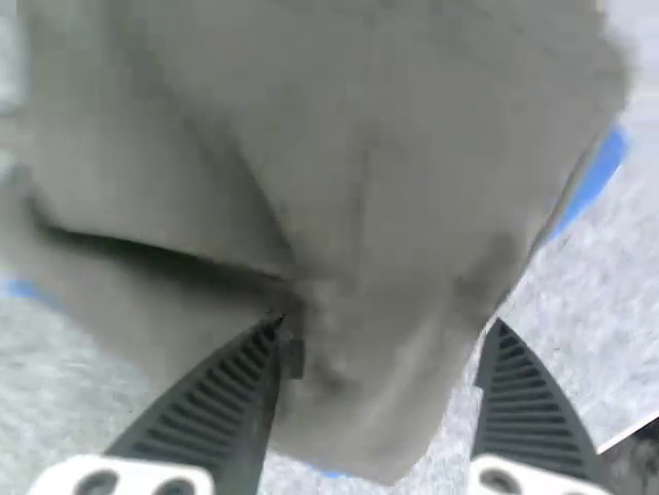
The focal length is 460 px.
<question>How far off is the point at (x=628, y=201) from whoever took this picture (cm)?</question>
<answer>It's roughly 22.0cm from the lens.</answer>
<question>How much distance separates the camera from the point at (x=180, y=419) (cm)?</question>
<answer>I'd estimate 8.7cm.</answer>
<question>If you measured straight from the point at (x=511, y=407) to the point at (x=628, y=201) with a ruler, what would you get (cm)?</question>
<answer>Roughly 17.0cm.</answer>
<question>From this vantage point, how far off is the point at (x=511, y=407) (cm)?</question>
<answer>Around 9.5cm.</answer>
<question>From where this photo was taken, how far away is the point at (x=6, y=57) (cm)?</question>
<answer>I'd say 17.8cm.</answer>
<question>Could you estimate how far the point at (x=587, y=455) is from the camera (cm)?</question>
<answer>Somewhere near 8.1cm.</answer>
